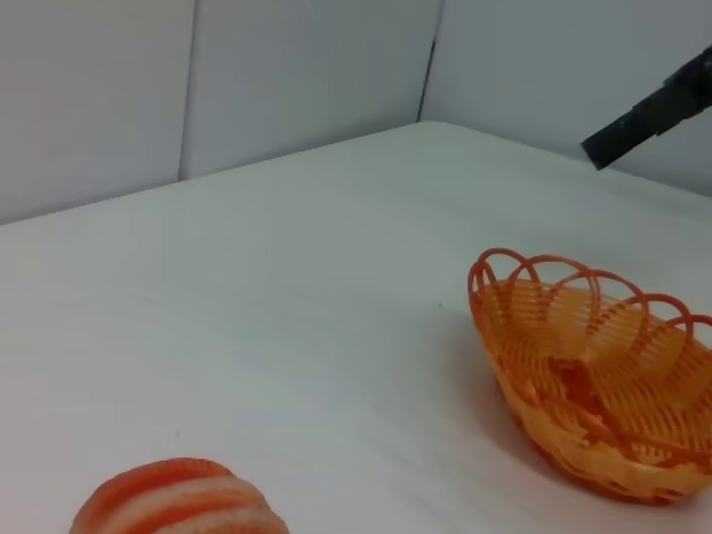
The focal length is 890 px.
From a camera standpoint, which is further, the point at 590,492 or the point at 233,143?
the point at 233,143

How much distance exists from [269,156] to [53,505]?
17.23 inches

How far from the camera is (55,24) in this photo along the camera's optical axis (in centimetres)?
47.8

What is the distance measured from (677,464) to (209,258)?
0.888ft

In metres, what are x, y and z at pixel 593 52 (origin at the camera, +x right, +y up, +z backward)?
(0.215, 0.195, -0.829)

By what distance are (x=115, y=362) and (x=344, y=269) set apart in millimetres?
173

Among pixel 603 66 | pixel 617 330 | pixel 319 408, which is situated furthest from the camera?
pixel 603 66

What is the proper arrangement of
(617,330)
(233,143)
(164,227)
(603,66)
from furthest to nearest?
(603,66) → (233,143) → (164,227) → (617,330)

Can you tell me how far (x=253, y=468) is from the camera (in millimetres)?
338

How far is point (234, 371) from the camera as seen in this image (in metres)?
0.399

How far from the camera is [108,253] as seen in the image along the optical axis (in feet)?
1.601

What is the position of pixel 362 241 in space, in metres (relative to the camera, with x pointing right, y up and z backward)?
(0.004, 0.016, -0.573)

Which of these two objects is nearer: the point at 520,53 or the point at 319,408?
the point at 319,408

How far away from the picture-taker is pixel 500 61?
870 millimetres

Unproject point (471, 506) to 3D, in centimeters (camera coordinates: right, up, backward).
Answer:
(4.3, -9.1, -34.2)

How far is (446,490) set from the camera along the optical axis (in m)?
0.348

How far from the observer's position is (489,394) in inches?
16.62

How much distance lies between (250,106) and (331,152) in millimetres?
111

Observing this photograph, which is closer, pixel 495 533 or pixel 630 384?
pixel 495 533

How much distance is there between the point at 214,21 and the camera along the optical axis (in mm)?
586

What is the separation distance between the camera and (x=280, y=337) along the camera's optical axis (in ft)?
1.430

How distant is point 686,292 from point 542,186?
0.200m

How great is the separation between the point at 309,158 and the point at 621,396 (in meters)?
0.374
